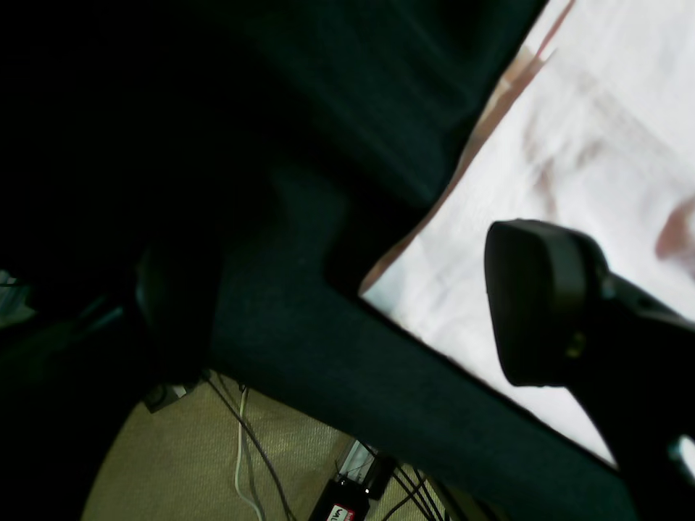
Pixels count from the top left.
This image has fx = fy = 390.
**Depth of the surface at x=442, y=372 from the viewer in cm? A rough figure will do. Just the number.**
17

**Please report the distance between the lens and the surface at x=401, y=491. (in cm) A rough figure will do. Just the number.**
93

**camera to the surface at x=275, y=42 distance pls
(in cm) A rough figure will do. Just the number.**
16

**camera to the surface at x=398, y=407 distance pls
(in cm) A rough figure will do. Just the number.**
17

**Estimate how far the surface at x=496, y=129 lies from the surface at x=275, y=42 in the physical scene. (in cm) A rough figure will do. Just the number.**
10

